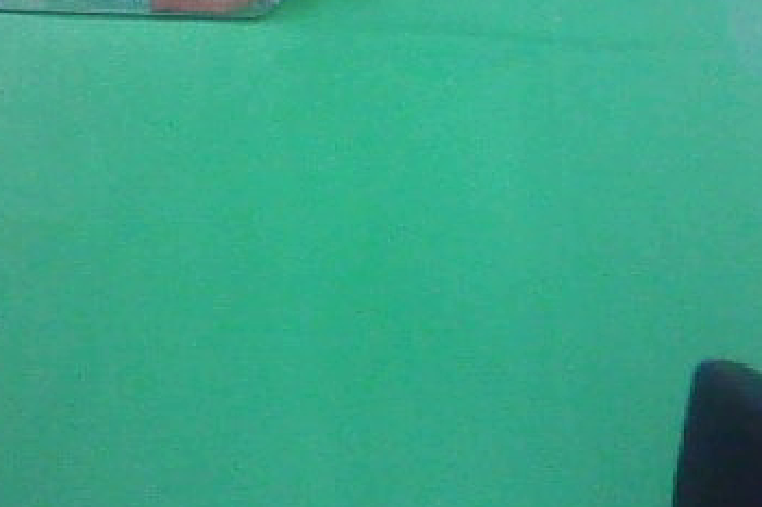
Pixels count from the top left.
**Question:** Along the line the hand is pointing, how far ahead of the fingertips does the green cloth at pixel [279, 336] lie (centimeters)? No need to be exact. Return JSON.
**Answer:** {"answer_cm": 21}

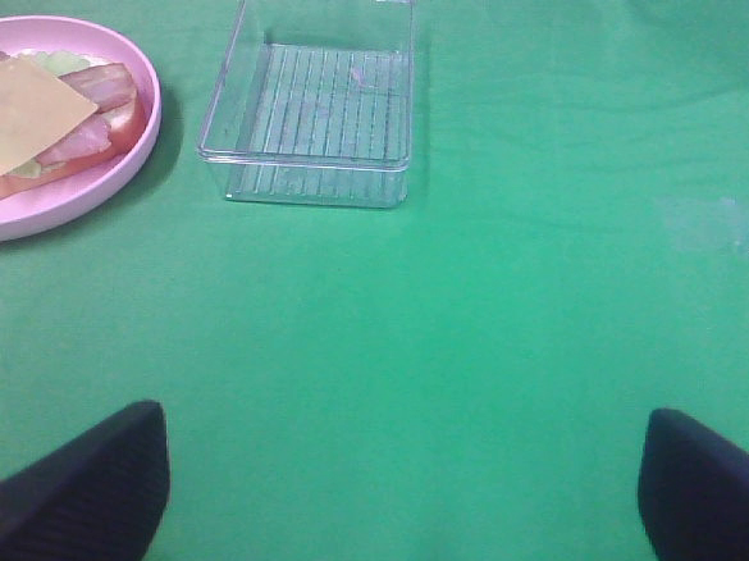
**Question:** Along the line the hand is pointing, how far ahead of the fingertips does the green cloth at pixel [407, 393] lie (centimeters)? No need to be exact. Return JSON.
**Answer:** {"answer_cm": 21}

